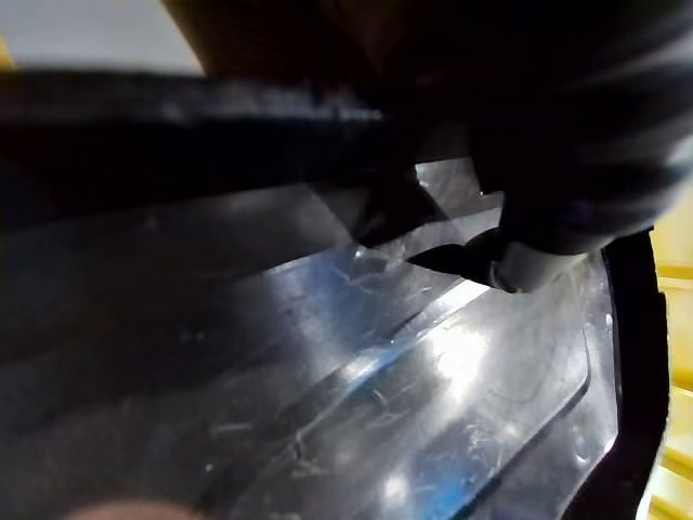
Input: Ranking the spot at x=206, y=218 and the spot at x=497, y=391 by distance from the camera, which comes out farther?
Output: The spot at x=497, y=391, I'd say.
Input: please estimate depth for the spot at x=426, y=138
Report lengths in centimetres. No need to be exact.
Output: About 8 cm.
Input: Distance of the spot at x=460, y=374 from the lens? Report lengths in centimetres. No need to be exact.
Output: Approximately 11 cm.
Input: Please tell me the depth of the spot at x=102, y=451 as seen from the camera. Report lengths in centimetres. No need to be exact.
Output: Somewhere near 7 cm.
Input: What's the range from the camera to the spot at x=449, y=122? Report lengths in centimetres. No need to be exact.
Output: Somewhere near 7 cm.
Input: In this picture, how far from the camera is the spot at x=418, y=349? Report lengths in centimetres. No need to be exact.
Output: About 10 cm.
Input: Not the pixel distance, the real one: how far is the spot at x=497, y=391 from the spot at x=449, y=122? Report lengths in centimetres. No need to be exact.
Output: About 10 cm.
